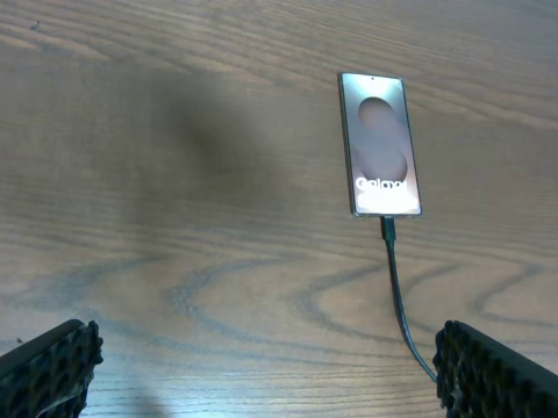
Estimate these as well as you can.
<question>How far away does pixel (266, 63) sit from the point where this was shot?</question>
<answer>Close to 0.397 meters.</answer>
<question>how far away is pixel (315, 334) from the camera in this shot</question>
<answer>Around 0.341 meters.</answer>
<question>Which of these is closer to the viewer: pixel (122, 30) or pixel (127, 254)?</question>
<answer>Pixel (127, 254), it seems.</answer>
